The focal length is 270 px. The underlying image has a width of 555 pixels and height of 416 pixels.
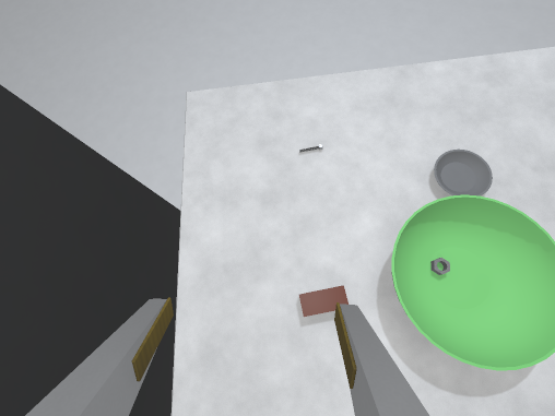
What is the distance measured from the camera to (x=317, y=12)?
1.56 m

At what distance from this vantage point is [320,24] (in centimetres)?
152.6

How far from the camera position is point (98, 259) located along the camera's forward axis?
65.6 centimetres

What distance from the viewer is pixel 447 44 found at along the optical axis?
140.6 cm

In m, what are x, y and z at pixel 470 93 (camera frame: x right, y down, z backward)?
(0.314, -0.187, -0.441)

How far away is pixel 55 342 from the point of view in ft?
1.71

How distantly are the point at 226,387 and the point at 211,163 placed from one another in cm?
32.0

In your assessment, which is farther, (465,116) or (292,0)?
(292,0)

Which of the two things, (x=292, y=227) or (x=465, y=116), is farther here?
(x=465, y=116)

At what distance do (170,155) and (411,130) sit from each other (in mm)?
1189

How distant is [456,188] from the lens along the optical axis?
391 millimetres

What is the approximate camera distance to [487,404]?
313mm

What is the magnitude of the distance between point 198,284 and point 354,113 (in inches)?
14.37

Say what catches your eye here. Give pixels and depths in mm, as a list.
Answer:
- bowl (482, 282): 350 mm
- bolt (311, 149): 430 mm
- block (322, 300): 346 mm
- nut (444, 263): 356 mm

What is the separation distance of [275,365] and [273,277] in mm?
108

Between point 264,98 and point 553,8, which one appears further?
point 553,8

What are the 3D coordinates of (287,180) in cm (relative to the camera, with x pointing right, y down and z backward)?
(1.6, -4.3, -42.3)

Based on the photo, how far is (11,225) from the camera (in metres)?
0.46
